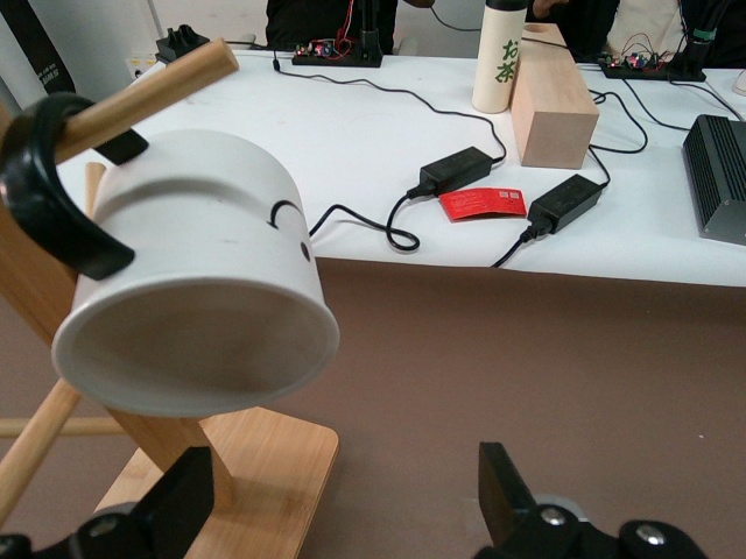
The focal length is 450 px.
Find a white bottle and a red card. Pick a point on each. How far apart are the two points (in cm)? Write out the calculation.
White bottle: pixel (504, 20), depth ~ 73.1 cm
Red card: pixel (474, 203), depth ~ 63.2 cm
Gap across the image ~ 32.6 cm
Depth gap = 73.1 - 63.2 = 9.9 cm
Total distance = sqrt(gap across the image**2 + depth gap**2) = sqrt(32.6**2 + 9.9**2) = 34.1 cm
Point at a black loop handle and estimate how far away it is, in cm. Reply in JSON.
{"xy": [37, 200], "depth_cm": 12.4}
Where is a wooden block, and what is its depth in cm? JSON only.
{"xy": [553, 107], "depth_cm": 66.0}
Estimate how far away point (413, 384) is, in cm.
43.9
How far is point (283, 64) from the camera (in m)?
1.008
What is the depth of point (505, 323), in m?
0.491
